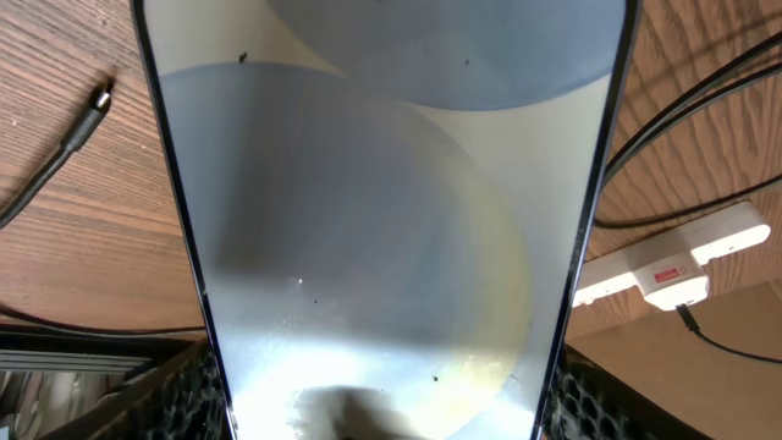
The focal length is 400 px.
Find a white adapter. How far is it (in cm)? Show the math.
Position in the image: (657, 263)
Edge pixels: (659, 235), (685, 302)
Apparent size = sqrt((685 - 659)^2 + (302 - 235)^2) = 72 px
True size ≈ 6.1 cm
Depth = focal length * true size / apparent size = 400 * 6.1 / 72 = 33.9 cm
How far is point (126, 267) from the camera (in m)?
0.252
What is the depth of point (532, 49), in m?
0.057
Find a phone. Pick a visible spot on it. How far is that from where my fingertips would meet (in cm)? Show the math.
Where the fingertips would meet: pixel (388, 361), depth ≈ 9.5 cm
Phone: pixel (386, 127), depth ≈ 6.3 cm
Forward = object depth - fingertip depth = 6.3 - 9.5 = -3.2 cm
Right of the fingertips ≈ 0.0 cm
Down from the fingertips ≈ -4.8 cm
Distance = sqrt(forward^2 + right^2 + down^2) = sqrt((-3.2)^2 + 0.0^2 + (-4.8)^2) = 5.8 cm
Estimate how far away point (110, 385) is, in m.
0.386
